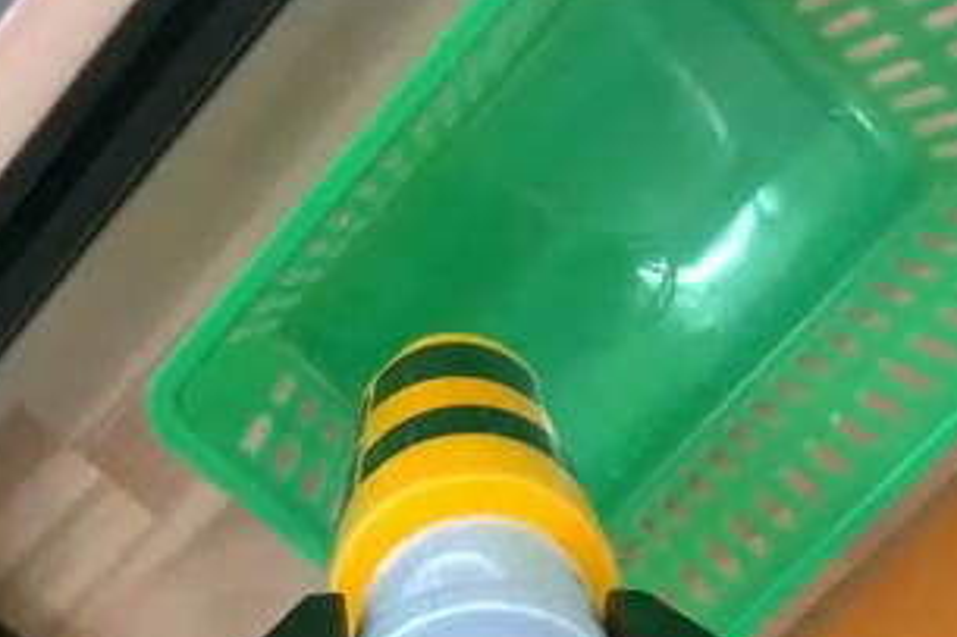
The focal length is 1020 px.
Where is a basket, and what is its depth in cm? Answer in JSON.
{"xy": [776, 161], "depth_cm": 21.7}
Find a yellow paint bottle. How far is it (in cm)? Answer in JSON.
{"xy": [472, 569], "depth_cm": 9.4}
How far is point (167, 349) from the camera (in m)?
0.23
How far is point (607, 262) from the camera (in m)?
0.22
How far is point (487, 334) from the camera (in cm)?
22.7
